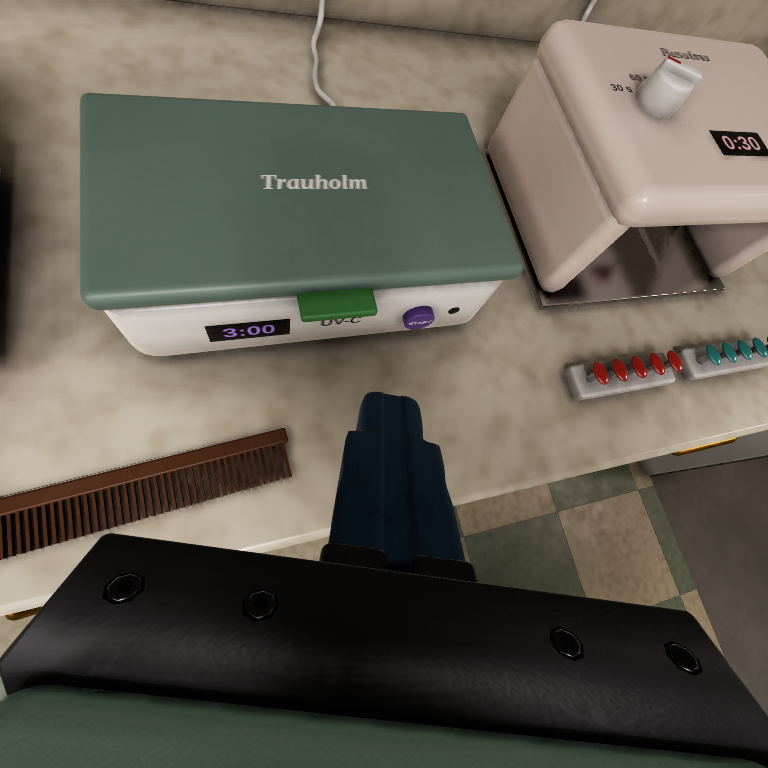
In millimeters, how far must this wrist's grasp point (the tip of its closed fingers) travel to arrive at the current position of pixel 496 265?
155

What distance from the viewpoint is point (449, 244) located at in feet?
0.836

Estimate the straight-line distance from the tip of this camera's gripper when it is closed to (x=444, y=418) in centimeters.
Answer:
15.7

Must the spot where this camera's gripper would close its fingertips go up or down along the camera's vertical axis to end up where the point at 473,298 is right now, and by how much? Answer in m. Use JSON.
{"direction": "up", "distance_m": 0.075}

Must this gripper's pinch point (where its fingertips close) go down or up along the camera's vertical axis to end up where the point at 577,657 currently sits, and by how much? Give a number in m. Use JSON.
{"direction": "down", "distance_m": 0.022}

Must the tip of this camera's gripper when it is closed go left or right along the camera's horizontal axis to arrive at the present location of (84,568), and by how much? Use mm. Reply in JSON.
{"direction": "left", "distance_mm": 41}

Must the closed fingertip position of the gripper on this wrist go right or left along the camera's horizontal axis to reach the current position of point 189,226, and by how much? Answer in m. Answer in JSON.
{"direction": "left", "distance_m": 0.104}

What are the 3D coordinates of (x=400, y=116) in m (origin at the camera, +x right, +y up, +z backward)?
(0.011, 0.185, -0.285)

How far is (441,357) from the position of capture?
1.049 feet

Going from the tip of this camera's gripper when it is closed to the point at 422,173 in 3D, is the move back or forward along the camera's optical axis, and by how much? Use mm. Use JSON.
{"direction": "forward", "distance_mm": 118}

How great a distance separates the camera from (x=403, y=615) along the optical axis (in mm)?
58

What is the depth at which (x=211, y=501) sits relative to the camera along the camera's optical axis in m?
0.249

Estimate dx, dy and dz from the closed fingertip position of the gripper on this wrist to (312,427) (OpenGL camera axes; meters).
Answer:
(-0.049, -0.013, -0.126)

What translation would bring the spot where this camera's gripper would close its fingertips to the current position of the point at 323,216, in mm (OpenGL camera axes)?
(-36, 114, -88)

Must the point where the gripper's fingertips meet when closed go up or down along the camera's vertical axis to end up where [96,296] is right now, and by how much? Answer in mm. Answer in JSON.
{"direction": "up", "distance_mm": 58}

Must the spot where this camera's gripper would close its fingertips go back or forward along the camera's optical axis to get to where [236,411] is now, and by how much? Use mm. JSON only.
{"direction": "forward", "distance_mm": 118}

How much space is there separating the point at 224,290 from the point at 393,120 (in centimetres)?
17.4

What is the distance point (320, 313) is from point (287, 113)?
14.1cm

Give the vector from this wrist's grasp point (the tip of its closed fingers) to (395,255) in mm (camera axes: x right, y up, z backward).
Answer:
(6, 92, -90)

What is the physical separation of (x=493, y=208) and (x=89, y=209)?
9.22 inches
